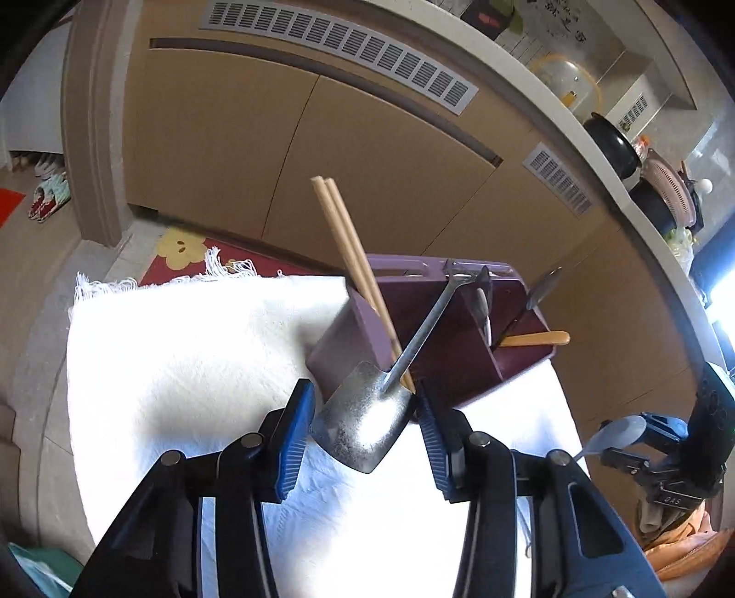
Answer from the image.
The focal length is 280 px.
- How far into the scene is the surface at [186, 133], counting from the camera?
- 479 mm
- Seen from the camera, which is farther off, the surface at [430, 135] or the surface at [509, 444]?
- The surface at [430, 135]
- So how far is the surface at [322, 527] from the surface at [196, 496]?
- 139 mm
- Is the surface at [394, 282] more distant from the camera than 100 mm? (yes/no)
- Yes
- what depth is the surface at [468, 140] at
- 508 mm
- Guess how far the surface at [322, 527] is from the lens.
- 156 mm
